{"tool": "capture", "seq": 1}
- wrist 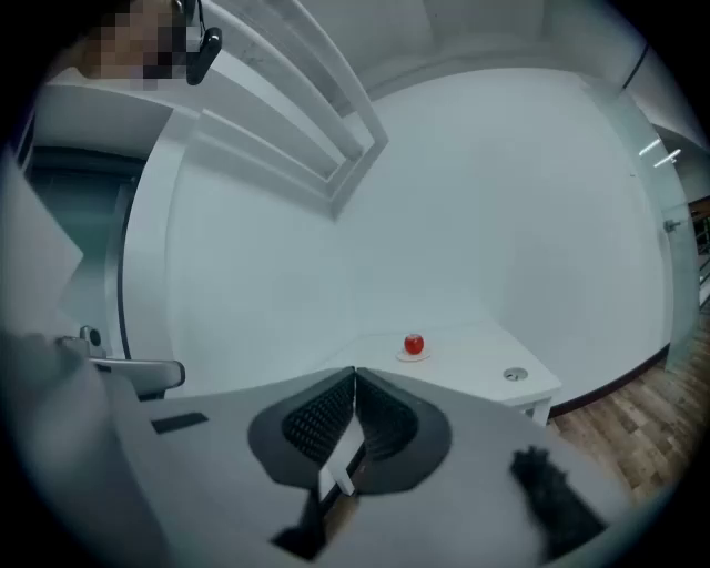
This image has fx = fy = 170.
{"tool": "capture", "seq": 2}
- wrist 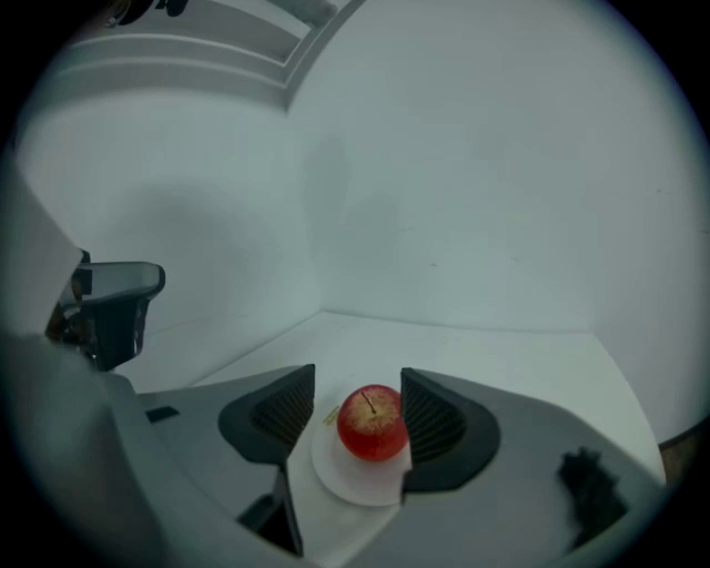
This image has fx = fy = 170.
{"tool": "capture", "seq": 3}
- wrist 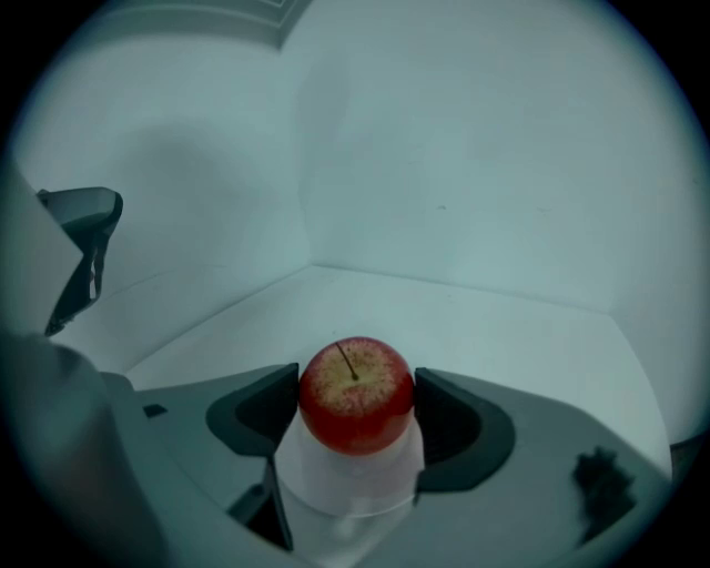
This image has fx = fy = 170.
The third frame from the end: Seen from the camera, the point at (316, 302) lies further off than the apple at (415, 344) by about 20.3 centimetres.
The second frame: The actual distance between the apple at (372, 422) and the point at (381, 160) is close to 48.2 centimetres.
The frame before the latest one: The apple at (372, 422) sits 13.8 centimetres from the camera.
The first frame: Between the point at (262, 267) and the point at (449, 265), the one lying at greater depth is the point at (449, 265).
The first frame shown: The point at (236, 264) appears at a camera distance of 51.9 centimetres.
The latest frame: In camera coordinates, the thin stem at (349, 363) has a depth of 8.0 centimetres.
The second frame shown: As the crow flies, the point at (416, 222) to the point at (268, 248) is 43.0 centimetres.
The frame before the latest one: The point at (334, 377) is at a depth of 28.8 centimetres.
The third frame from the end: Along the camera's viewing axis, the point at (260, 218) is 63.1 centimetres out.
